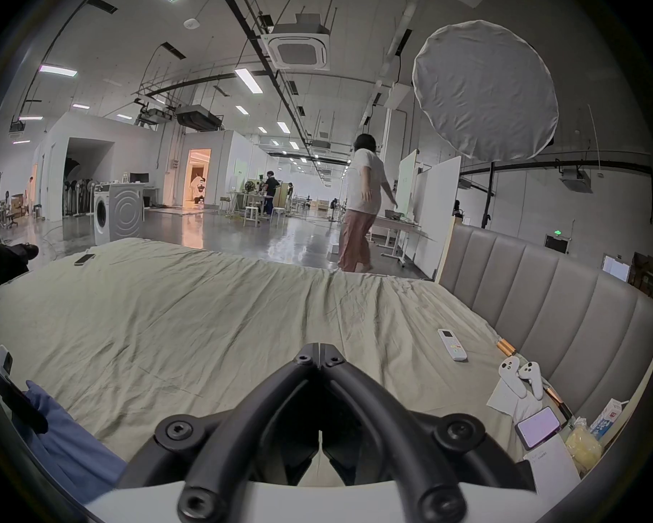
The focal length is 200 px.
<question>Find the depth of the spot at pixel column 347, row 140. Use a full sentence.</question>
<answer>From the lens, the spot at pixel column 347, row 140 is about 23.5 feet away.</answer>
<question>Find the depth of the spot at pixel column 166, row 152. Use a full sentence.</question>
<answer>From the lens, the spot at pixel column 166, row 152 is about 16.4 feet away.</answer>
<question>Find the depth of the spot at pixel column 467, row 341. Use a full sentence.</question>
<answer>From the lens, the spot at pixel column 467, row 341 is about 1.7 feet away.</answer>
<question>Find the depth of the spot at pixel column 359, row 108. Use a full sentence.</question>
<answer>From the lens, the spot at pixel column 359, row 108 is about 19.2 feet away.</answer>
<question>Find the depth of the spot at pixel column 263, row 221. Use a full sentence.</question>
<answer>From the lens, the spot at pixel column 263, row 221 is about 17.8 feet away.</answer>
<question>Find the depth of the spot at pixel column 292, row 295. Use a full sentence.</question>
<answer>From the lens, the spot at pixel column 292, row 295 is about 2.2 feet away.</answer>
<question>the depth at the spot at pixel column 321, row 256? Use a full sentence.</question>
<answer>In camera coordinates, the spot at pixel column 321, row 256 has a depth of 10.4 feet.</answer>
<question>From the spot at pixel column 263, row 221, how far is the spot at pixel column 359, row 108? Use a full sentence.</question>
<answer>The spot at pixel column 263, row 221 and the spot at pixel column 359, row 108 sit about 17.2 feet from each other.</answer>
